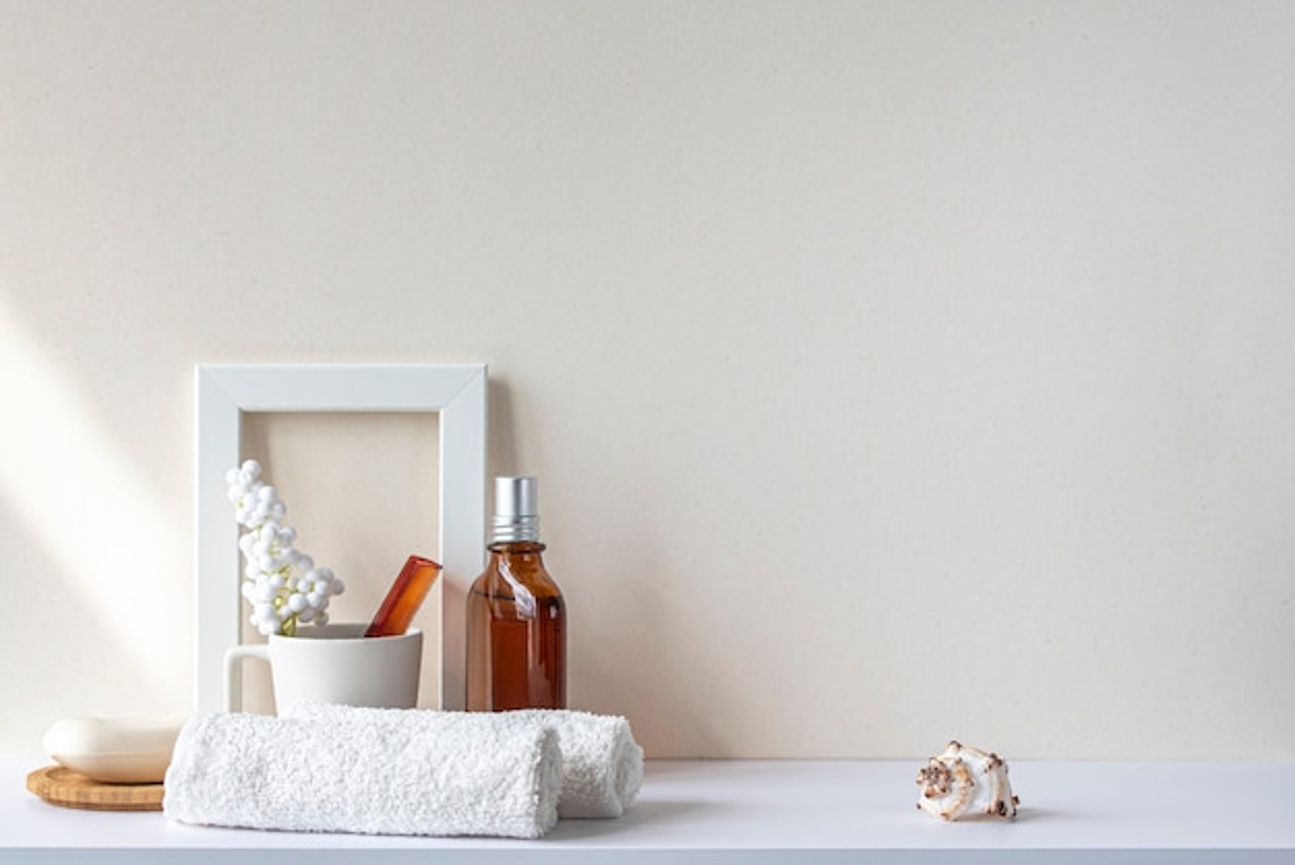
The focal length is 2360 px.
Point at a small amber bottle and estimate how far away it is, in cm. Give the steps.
Pixel: (516, 613)
Endpoints: (516, 479), (516, 708)
Span in pixels = 708 − 479 = 229 px
Real span ≈ 13.6 cm
Depth = focal length × real span ÷ span in pixels = 2360 × 13.6 ÷ 229 = 140.2 cm
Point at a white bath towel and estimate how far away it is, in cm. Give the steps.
Pixel: (367, 774)
Endpoints: (168, 770), (561, 779)
Span in pixels = √((561 − 168)² + (779 − 770)²) = 393 px
Real span ≈ 20.6 cm
Depth = focal length × real span ÷ span in pixels = 2360 × 20.6 ÷ 393 = 123.7 cm
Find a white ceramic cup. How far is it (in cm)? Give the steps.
Pixel: (334, 669)
Endpoints: (226, 669), (420, 667)
Span in pixels = √((420 − 226)² + (669 − 667)²) = 194 px
Real span ≈ 11.2 cm
Depth = focal length × real span ÷ span in pixels = 2360 × 11.2 ÷ 194 = 136.2 cm
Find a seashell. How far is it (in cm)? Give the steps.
Pixel: (967, 785)
Endpoints: (917, 779), (1010, 789)
Span in pixels = √((1010 − 917)² + (789 − 779)²) = 94 px
Real span ≈ 5.1 cm
Depth = focal length × real span ÷ span in pixels = 2360 × 5.1 ÷ 94 = 128.0 cm
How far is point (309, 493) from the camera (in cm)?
147.5
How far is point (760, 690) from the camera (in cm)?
146.8
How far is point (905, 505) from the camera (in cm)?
146.6
